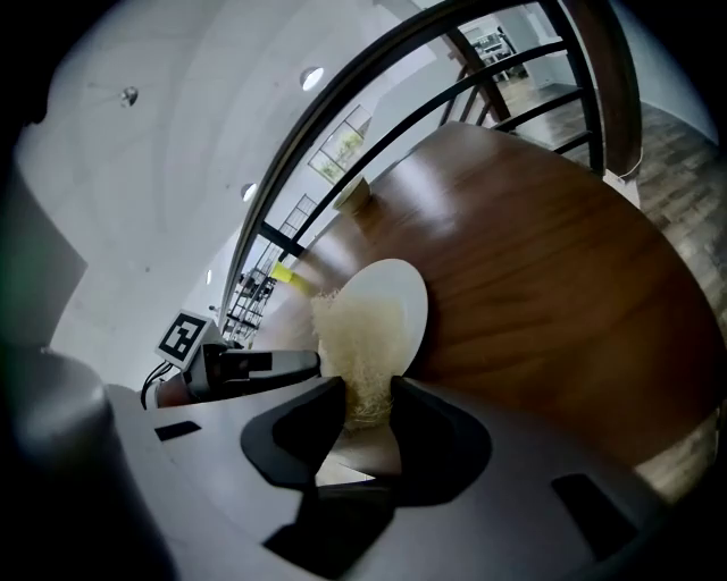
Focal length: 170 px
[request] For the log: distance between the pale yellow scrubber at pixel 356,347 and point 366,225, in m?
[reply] 0.274 m
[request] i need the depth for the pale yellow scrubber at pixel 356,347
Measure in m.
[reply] 0.104 m
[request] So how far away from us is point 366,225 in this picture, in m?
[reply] 0.321 m
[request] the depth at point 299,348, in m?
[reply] 0.289 m
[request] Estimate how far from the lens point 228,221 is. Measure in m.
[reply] 3.674 m
